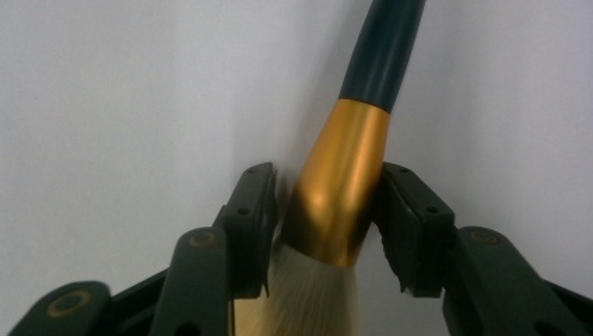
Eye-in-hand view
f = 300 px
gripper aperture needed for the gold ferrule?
0.019 m
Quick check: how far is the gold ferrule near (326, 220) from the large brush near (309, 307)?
0.020 m
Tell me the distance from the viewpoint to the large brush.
0.069 m
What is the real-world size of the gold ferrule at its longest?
0.045 m
